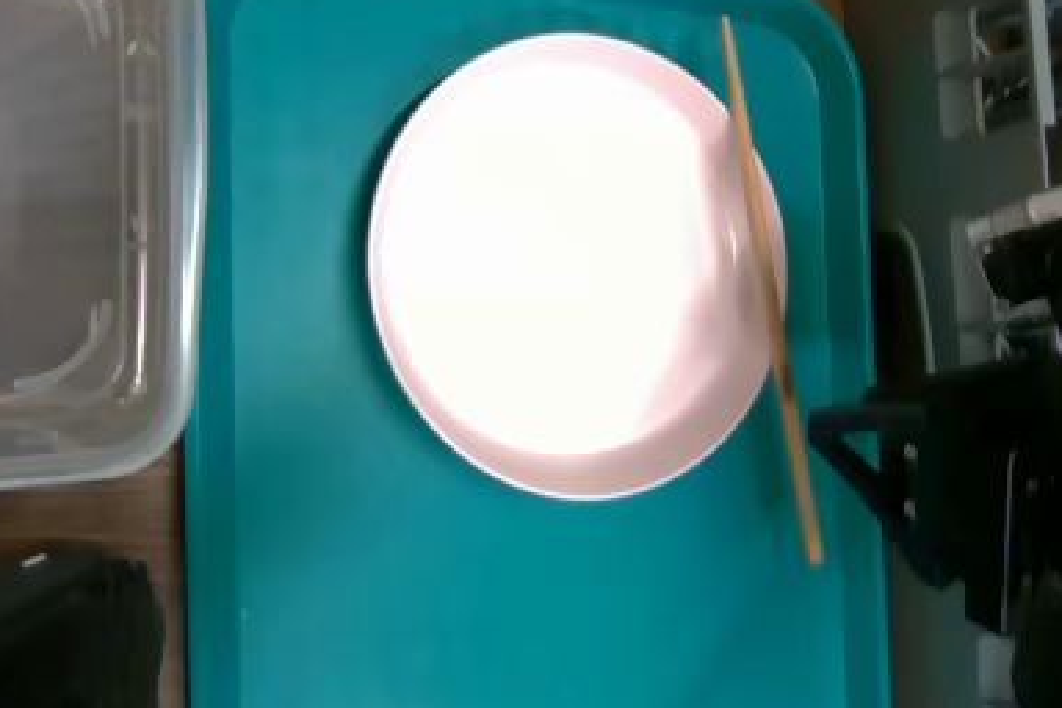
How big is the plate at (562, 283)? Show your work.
Real size ≈ 18.4 cm
Edges: (520, 40), (601, 497)
Size in pixels = sqrt((601 - 520)^2 + (497 - 40)^2) = 464 px
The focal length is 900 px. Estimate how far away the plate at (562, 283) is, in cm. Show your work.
Distance from the camera = focal length * real size / size in pixels = 900 * 18.4 / 464 = 35.7 cm
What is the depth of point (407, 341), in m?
0.339
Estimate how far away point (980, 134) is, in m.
0.397
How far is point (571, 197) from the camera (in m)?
0.377
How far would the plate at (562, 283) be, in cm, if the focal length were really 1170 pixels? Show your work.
Distance from the camera = focal length * real size / size in pixels = 1170 * 18.4 / 464 = 46.4 cm
